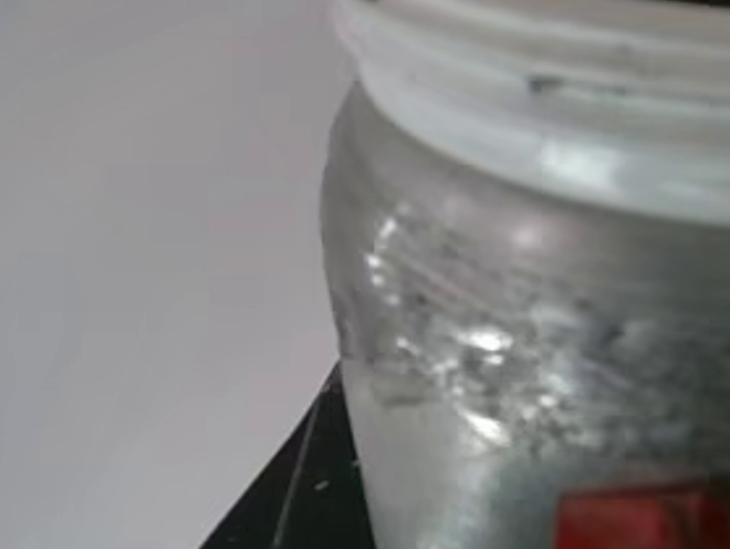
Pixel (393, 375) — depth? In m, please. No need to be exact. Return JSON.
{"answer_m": 0.06}

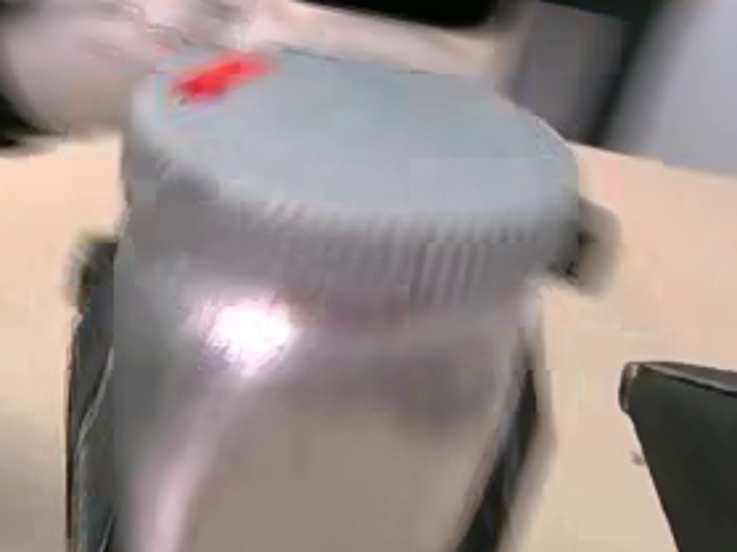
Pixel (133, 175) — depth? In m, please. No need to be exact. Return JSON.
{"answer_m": 0.10}

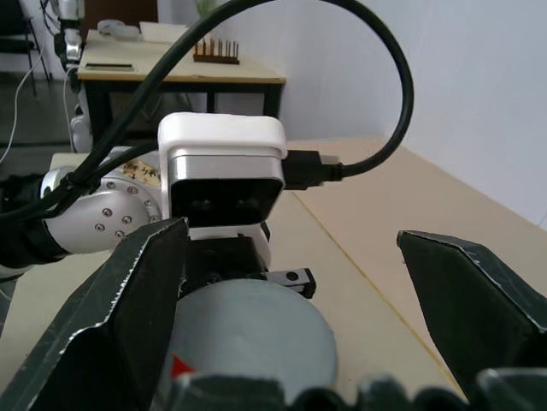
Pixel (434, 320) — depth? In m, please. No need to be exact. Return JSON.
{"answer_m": 0.08}

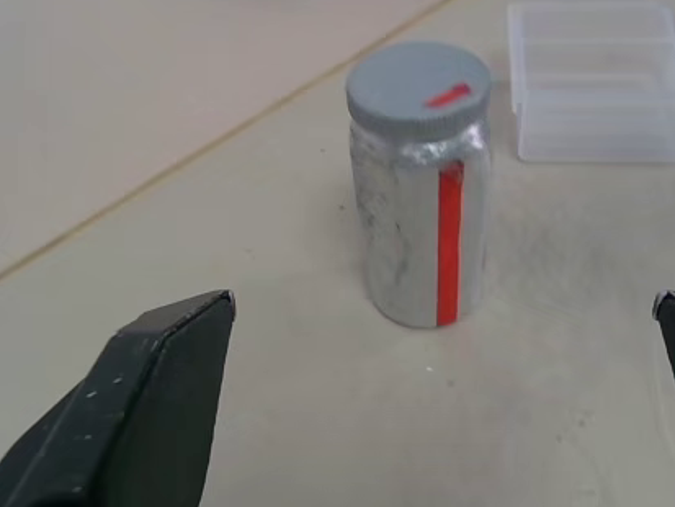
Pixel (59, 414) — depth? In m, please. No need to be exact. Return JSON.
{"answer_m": 0.07}

